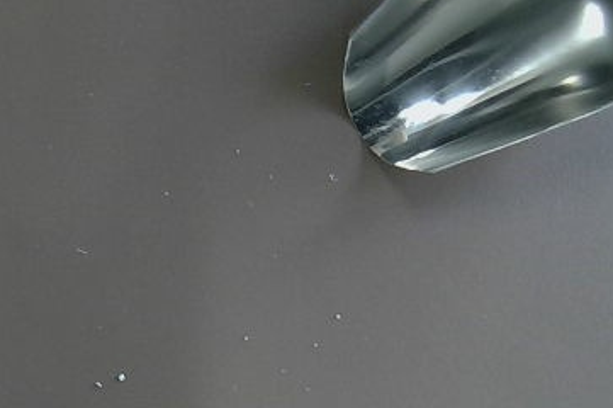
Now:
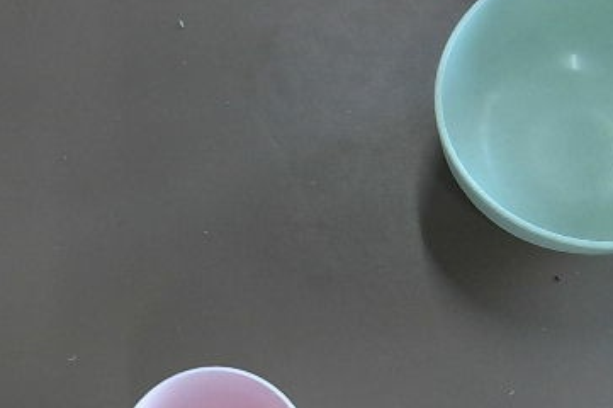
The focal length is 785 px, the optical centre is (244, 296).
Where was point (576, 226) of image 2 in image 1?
out of view
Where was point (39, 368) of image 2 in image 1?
out of view
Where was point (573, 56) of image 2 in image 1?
out of view
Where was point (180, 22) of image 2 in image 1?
out of view
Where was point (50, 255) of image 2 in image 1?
out of view
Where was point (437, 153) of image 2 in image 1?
out of view
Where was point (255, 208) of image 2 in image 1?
out of view
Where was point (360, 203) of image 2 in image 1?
out of view
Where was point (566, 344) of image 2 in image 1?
out of view
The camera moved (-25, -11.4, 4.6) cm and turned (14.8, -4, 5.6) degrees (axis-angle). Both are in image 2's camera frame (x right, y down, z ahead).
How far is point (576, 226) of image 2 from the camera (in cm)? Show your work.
Match in image 1: out of view, so can't triangulate
Depth ≈ 35.9 cm
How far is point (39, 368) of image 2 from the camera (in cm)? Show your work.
Match in image 1: out of view, so can't triangulate
Depth ≈ 38.8 cm
